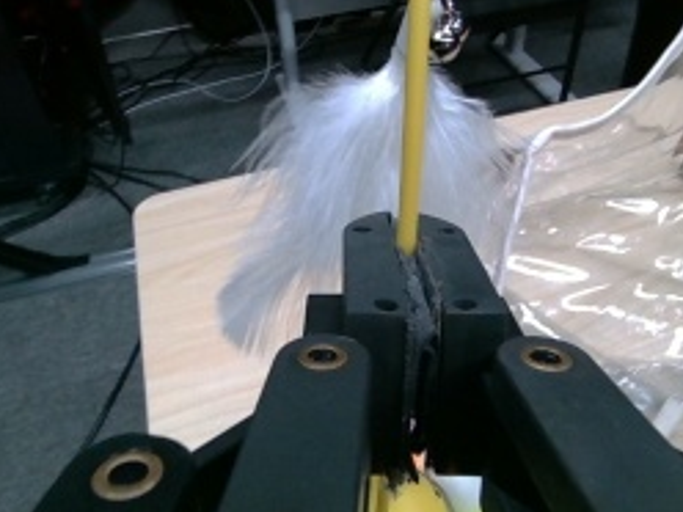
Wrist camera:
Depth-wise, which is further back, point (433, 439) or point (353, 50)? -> point (353, 50)
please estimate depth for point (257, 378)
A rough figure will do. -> 0.4 metres
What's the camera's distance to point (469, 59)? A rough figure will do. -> 2.0 metres
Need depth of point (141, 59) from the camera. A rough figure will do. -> 2.2 metres
